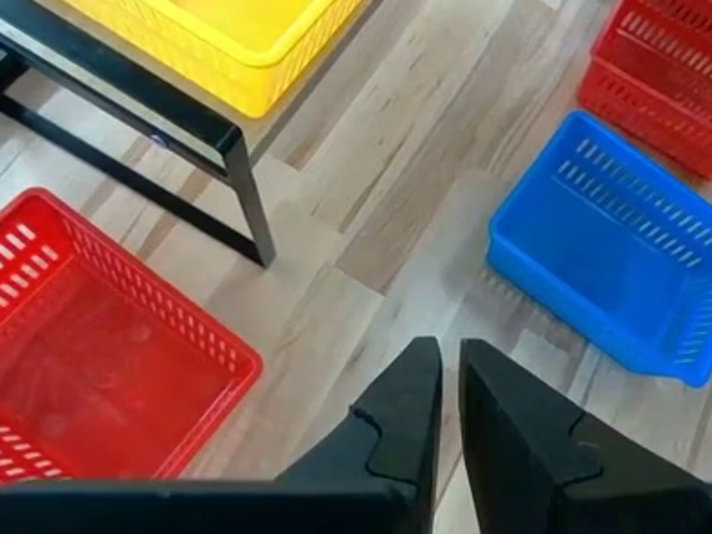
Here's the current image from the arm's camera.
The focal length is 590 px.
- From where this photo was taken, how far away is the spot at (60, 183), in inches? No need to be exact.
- approximately 15in
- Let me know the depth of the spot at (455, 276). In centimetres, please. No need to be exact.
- approximately 38cm
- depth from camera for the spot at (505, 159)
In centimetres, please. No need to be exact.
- approximately 42cm
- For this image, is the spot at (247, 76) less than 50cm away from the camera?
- yep
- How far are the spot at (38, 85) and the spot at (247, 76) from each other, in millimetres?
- approximately 178mm
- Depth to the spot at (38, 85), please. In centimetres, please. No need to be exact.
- approximately 39cm
